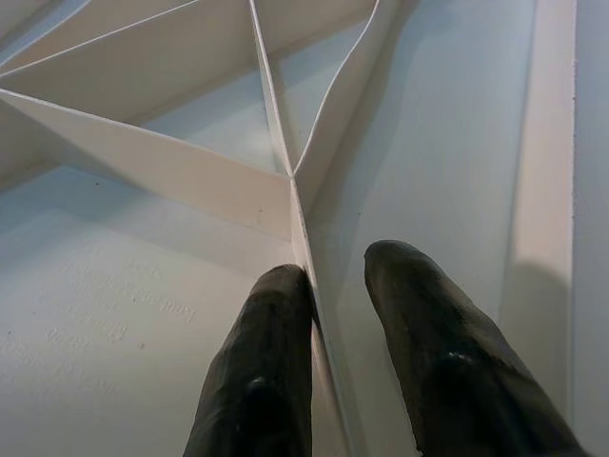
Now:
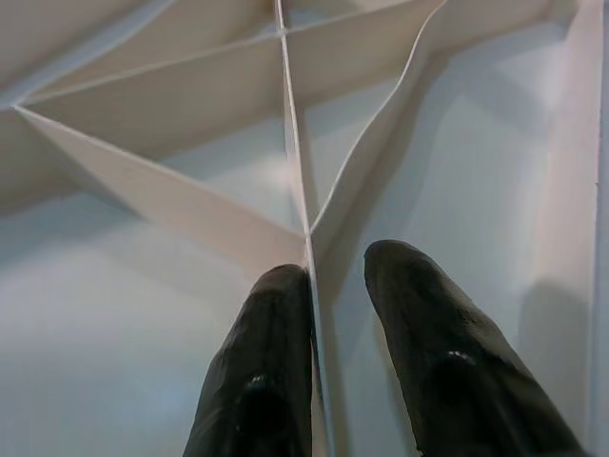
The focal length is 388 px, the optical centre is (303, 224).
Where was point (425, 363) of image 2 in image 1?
on the gripper
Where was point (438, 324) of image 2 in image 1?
on the gripper
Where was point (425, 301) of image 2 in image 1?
on the gripper
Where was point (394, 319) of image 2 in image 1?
on the gripper
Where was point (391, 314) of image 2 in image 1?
on the gripper
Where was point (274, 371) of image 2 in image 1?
on the gripper
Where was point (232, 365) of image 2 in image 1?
on the gripper
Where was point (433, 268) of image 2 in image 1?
on the gripper
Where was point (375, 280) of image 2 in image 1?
on the gripper
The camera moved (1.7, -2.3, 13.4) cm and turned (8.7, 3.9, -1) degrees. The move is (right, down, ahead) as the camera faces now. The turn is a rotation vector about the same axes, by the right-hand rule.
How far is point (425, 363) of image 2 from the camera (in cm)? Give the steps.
In image 1: it moves with the camera, so can't triangulate
Estimated depth ≈ 6.3 cm
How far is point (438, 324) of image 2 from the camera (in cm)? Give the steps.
In image 1: it moves with the camera, so can't triangulate
Estimated depth ≈ 6.5 cm
